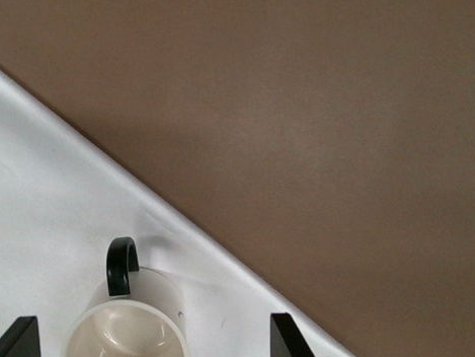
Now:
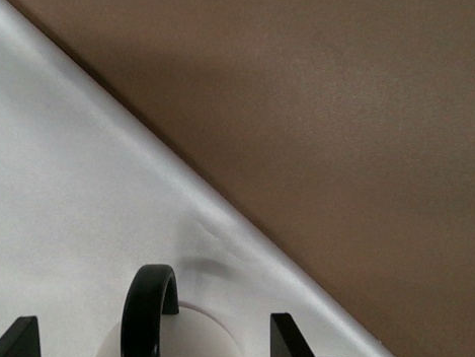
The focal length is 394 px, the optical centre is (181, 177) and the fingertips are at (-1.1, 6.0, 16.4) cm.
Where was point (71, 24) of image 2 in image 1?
[68, 104]
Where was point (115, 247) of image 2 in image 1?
[95, 232]
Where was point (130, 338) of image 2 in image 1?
[112, 266]
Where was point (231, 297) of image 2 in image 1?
[171, 259]
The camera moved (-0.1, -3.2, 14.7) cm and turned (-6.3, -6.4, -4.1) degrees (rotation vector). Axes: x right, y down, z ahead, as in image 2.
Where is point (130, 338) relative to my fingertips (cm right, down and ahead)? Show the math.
Same point in image 1: (112, 266)
Lens distortion: small
Without the rotation = (112, 266) rotated by (6.3, 6.4, 4.1) degrees = (153, 217)
Disparity in y = 217 − 338 = -121 px
Pixels from centre = 217 − 177 = 40 px
Depth = (focal length × move down − pixels from centre × move ahead) ÷ disparity = (394 × (-3.2) − 40 × 14.7) ÷ (-121) = (-1260.8 − 588) ÷ (-121) = -1848.8 ÷ (-121) = 15.3 cm
Right of the camera = (x − centre x) × depth ÷ focal length = (130 − 181) × 15.3 ÷ 394 = -2.0 cm
Down from the camera = (y − centre y) × depth ÷ focal length = (338 − 177) × 15.3 ÷ 394 = 6.3 cm
Offset = (right, down, depth) − fingertips = (-2.0, 6.3, 15.3) − (-1.1, 6.0, 16.4) = (-0.9, 0.3, -1.1) cm
Between the fingers? yes
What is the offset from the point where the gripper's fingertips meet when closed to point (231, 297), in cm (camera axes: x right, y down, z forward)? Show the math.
Same point in image 1: (171, 259)
Lens distortion: small
Without the rotation = (171, 259) rotated by (6.3, 6.4, 4.1) degrees = (211, 215)
Disparity in y = 215 − 297 = -82 px
Pixels from centre = 215 − 177 = 38 px
Depth = (focal length × move down − pixels from centre × move ahead) ÷ disparity = (394 × (-3.2) − 38 × 14.7) ÷ (-82) = (-1260.8 − 558.6) ÷ (-82) = -1819.4 ÷ (-82) = 22.2 cm
Right of the camera = (x − centre x) × depth ÷ focal length = (231 − 181) × 22.2 ÷ 394 = 2.8 cm
Down from the camera = (y − centre y) × depth ÷ focal length = (297 − 177) × 22.2 ÷ 394 = 6.8 cm
Offset = (right, down, depth) − fingertips = (2.8, 6.8, 22.2) − (-1.1, 6.0, 16.4) = (3.9, 0.8, 5.8) cm
Between the fingers? no
